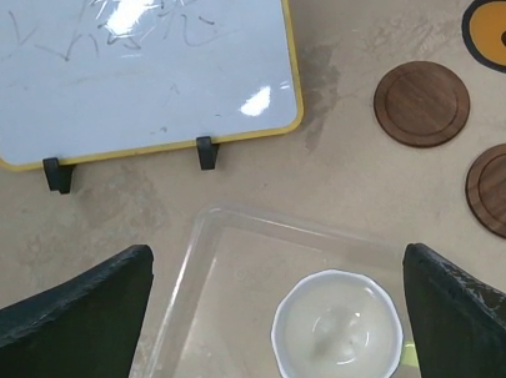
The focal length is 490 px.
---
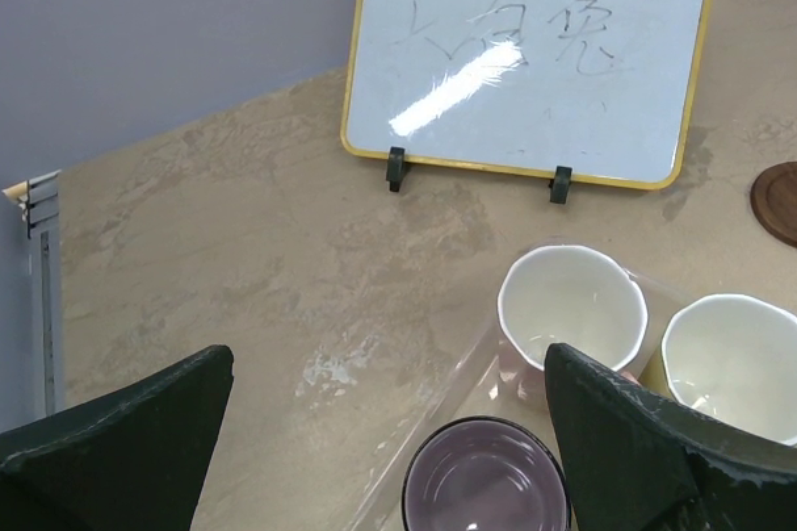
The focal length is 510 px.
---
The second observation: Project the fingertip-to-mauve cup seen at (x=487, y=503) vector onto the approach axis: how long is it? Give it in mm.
16 mm more.
